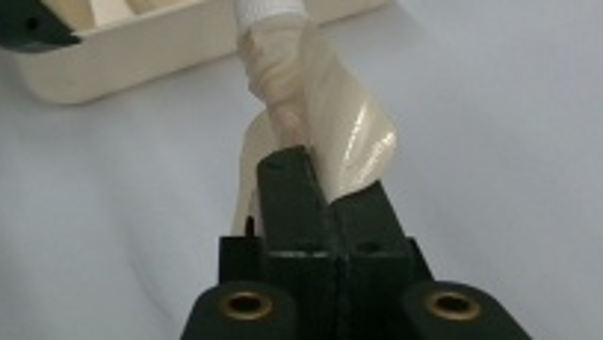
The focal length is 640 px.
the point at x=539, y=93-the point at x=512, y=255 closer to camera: The point at x=512, y=255.
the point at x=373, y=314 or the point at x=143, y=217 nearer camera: The point at x=373, y=314.
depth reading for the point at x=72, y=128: 29.2cm.
